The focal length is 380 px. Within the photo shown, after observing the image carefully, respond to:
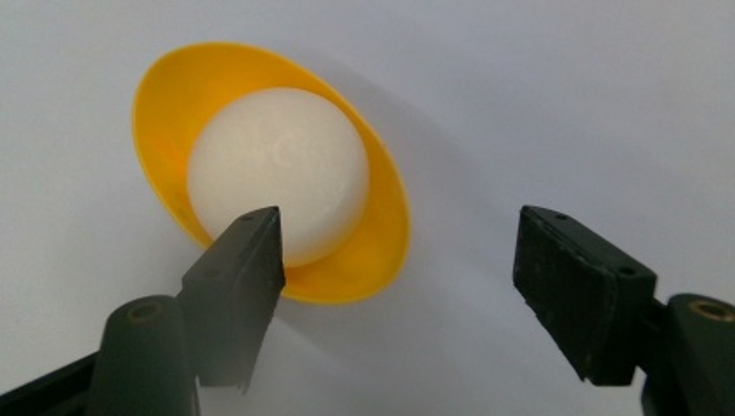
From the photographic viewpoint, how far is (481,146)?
0.645 feet

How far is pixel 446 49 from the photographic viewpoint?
0.692 ft

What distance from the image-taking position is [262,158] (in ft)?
0.417

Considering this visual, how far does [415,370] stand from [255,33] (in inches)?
7.97

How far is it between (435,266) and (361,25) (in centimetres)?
14.3

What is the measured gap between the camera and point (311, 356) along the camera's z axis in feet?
0.577

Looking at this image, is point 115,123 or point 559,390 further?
point 115,123

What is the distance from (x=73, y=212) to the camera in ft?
0.653

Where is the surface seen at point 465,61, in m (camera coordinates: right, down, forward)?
(0.055, -0.081, 0.209)

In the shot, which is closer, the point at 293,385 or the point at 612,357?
the point at 612,357

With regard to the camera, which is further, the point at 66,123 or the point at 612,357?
the point at 66,123

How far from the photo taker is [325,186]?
0.422 ft

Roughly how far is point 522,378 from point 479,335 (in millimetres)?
26

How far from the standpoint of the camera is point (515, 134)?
0.647ft

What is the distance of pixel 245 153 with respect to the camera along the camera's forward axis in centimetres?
12.8

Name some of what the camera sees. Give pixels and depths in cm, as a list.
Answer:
- white ball (276, 174): 12.7 cm
- bowl (382, 260): 14.5 cm

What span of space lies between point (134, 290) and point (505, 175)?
196 mm

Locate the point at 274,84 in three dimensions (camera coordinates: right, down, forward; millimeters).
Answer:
(-39, -53, 161)
